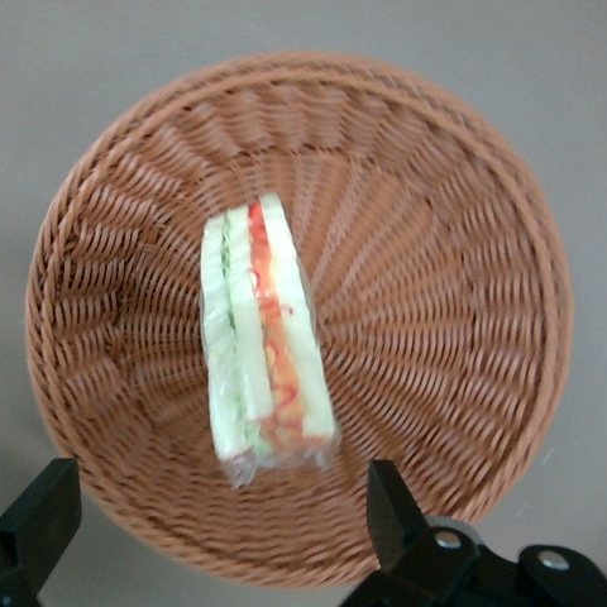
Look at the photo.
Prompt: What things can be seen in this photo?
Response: There is a wrapped sandwich, a round woven basket and parts of a black gripper.

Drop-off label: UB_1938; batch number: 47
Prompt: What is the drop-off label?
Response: The drop-off label is UB_1938.

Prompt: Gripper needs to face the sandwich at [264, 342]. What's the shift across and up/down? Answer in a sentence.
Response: Go 1.3 cm to the right and 3.0 cm up.

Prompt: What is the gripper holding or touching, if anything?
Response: It isn't holding anything.

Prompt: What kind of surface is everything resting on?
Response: A plain grey surface.

